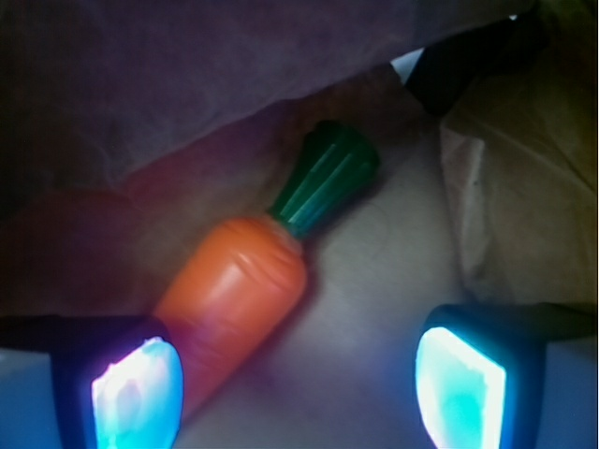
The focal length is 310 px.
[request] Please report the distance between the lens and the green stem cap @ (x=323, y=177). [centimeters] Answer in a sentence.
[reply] From the lens, the green stem cap @ (x=323, y=177) is about 8.1 centimeters away.
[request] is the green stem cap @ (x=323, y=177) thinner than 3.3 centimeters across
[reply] Yes.
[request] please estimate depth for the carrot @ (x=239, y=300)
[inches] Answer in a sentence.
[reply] Along the camera's viewing axis, the carrot @ (x=239, y=300) is 2.9 inches out.
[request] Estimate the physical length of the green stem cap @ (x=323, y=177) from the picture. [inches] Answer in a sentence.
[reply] The true length of the green stem cap @ (x=323, y=177), not its pixel size, is 1.2 inches.
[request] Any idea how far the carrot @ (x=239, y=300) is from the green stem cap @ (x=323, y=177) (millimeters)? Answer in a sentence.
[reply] The vector from the carrot @ (x=239, y=300) to the green stem cap @ (x=323, y=177) has a length of 38 millimeters.
